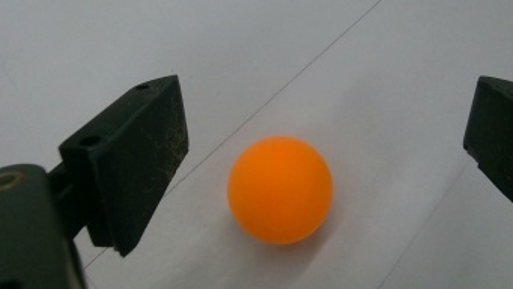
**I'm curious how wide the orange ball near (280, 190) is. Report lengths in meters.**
Maybe 0.038 m.

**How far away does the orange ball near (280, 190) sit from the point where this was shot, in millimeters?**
Close to 110 mm.

